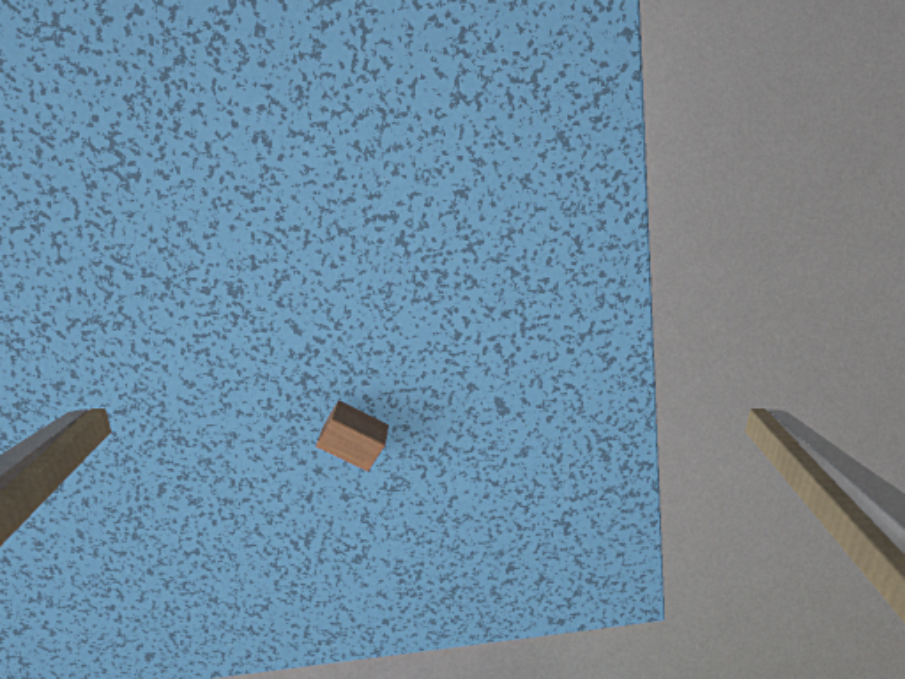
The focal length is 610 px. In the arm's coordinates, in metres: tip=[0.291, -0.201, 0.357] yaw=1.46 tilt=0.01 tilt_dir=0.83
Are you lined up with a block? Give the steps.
Block: pixel (352, 435)
Going straight down, the gripper lands at: (441, 168)
Error right in the picture ≈ -0.058 m
Error up in the picture ≈ -0.160 m
Picture right, in the arm's axes = (cos(yaw), sin(yaw)) = (cos(1.46), sin(1.46)) = (0.111, 0.994)
Picture up, in the arm's axes = (-sin(yaw), cos(yaw)) = (-0.994, 0.111)
Move = error right * picture right + error up * picture up = -0.058 * (0.111, 0.994) + (-0.160) * (-0.994, 0.111) = (0.153, -0.075) m
Goal = tip + move = (0.291, -0.201) + (0.153, -0.075) = (0.444, -0.276) m
Length of the move = sqrt(0.153^2 + (-0.075)^2) = 0.170 m
Lined up (within 0.02 m)? 0.170 >= 0.02, so no
